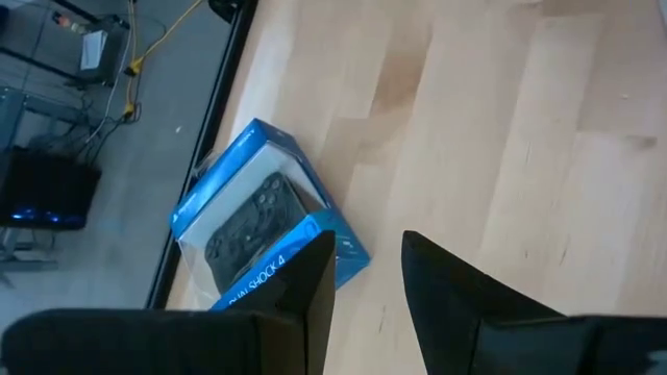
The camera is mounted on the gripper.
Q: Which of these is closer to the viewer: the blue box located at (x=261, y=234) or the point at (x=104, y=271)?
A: The blue box located at (x=261, y=234).
